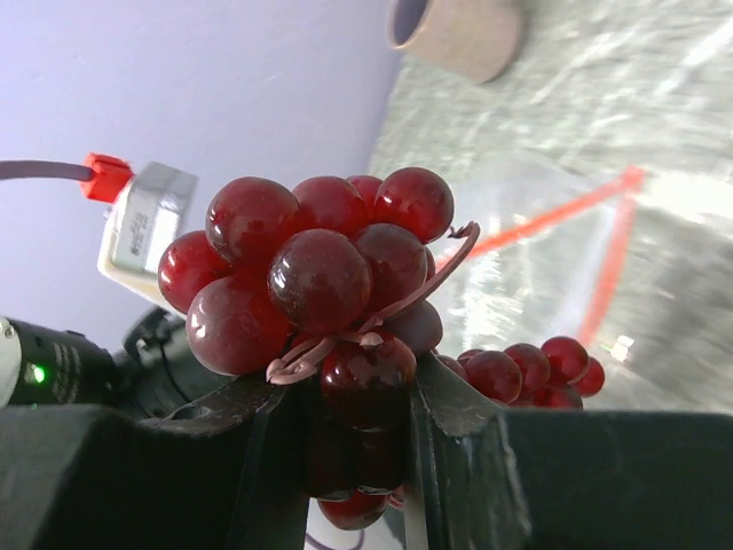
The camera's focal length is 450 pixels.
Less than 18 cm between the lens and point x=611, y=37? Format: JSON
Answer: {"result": false}
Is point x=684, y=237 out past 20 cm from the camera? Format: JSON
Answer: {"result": true}
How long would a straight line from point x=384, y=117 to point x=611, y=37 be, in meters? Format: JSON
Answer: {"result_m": 0.388}
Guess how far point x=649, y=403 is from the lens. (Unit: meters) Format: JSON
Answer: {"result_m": 0.315}
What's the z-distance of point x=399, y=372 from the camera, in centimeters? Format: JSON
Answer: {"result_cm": 8.9}
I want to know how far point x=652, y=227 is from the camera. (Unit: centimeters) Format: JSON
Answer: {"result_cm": 32.8}
